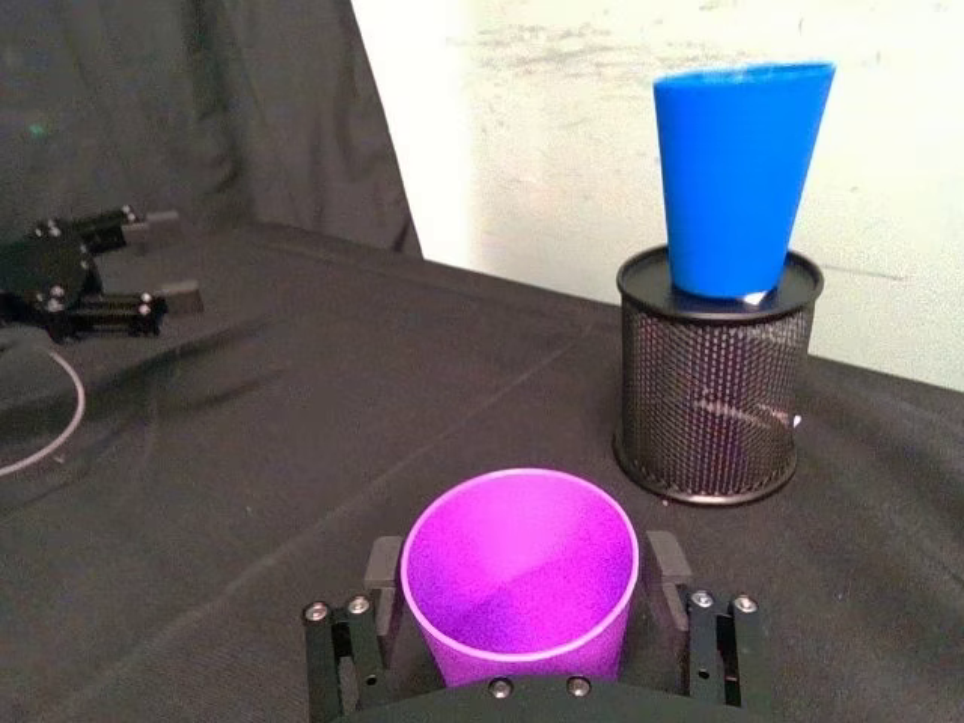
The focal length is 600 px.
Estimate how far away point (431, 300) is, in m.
0.520
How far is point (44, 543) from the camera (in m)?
0.303
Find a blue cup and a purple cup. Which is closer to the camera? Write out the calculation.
Blue cup: pixel (738, 128), depth ≈ 20.3 cm
Purple cup: pixel (520, 564), depth ≈ 17.3 cm
Compare the depths: 17.3 < 20.3
Closer to the camera: purple cup
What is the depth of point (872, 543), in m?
0.241
